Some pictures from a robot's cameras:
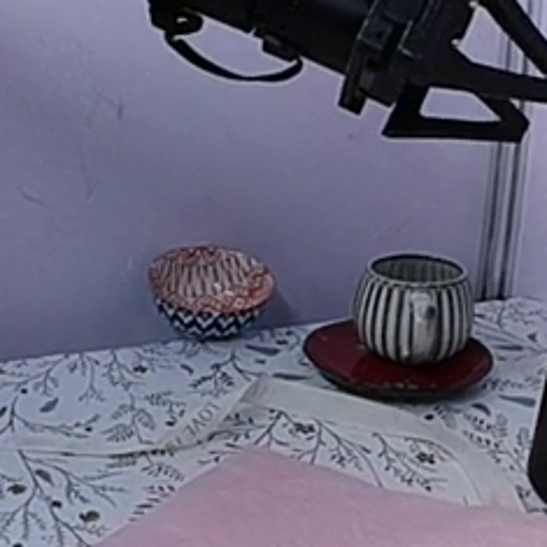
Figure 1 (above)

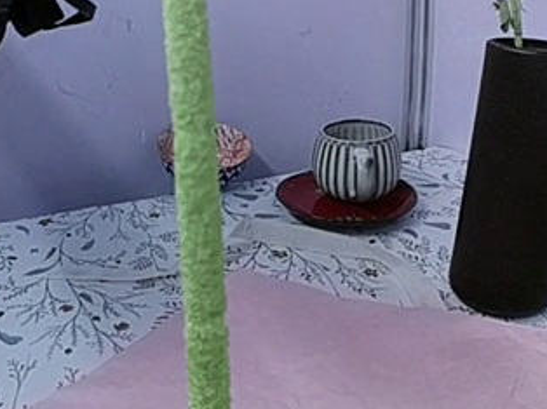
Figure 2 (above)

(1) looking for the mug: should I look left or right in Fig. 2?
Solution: right
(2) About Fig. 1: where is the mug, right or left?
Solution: right
